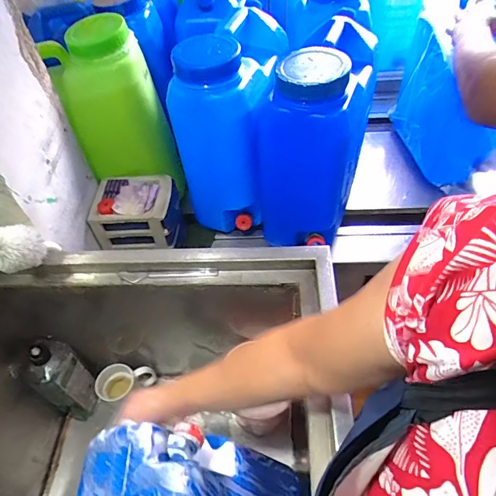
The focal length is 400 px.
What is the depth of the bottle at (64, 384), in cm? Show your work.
Endpoints: (28, 349), (96, 406)
Physical size ≈ 18.0 cm
Apparent size = √((96 − 28)² + (406 − 349)²) = 89 px
Distance = focal length × physical size ÷ apparent size = 400 × 18.0 ÷ 89 = 80.9 cm
